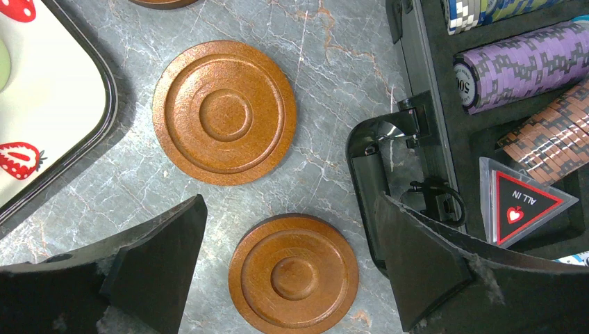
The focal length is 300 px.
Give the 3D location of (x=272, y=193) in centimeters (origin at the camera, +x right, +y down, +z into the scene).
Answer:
(-1.7, 2.1, 25.0)

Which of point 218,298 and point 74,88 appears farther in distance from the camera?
point 218,298

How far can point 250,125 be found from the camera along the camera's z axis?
0.235 m

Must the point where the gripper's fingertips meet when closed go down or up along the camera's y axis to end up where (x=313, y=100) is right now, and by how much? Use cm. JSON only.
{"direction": "up", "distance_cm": 7.1}

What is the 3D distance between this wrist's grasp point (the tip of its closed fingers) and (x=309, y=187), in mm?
102

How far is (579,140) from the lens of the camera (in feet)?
0.550

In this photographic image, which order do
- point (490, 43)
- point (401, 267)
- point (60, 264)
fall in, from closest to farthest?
point (60, 264) < point (401, 267) < point (490, 43)

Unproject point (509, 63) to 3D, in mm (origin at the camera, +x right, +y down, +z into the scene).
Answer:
(126, -61, 174)

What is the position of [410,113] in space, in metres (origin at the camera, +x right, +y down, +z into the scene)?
(0.078, -0.036, 0.200)

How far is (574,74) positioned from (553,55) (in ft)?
0.068

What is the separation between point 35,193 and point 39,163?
2.4 cm

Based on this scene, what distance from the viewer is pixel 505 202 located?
0.675ft

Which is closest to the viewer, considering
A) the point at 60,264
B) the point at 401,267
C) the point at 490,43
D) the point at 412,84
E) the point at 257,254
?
the point at 60,264

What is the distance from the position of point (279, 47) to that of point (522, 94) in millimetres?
168

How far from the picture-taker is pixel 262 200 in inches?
9.88

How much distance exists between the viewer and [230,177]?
23.7 centimetres

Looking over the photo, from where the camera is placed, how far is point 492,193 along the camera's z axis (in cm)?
20.6

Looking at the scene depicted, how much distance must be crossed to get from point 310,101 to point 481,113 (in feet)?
0.393

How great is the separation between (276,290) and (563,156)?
0.221 m

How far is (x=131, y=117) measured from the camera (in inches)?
9.40

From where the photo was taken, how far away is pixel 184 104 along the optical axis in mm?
229

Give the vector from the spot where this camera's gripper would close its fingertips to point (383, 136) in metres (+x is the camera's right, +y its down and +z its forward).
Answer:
(0.066, -0.040, 0.065)

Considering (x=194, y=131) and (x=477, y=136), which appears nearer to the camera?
(x=477, y=136)

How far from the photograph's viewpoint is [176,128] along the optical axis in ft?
0.759

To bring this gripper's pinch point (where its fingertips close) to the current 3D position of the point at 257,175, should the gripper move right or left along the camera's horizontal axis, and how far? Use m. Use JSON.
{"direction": "left", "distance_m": 0.027}

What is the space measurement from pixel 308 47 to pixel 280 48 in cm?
2.2

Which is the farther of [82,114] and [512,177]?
[82,114]
